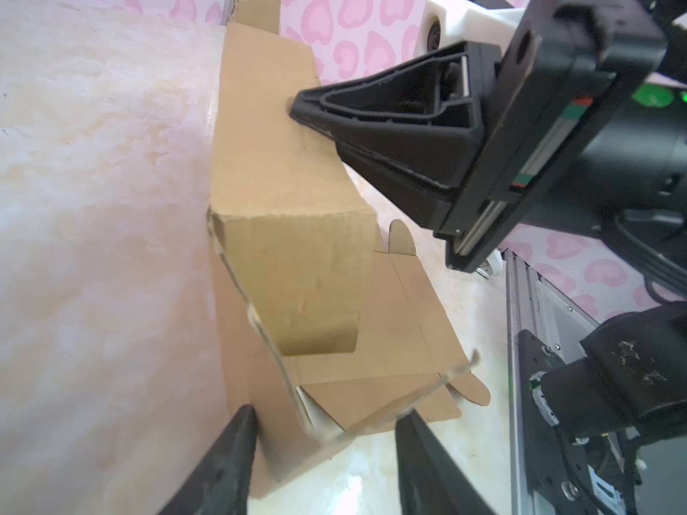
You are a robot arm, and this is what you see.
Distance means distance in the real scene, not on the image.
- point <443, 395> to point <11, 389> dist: 12.0 in.
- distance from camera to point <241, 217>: 3.3 in.
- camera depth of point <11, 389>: 5.3 in.
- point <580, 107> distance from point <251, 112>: 4.4 in.
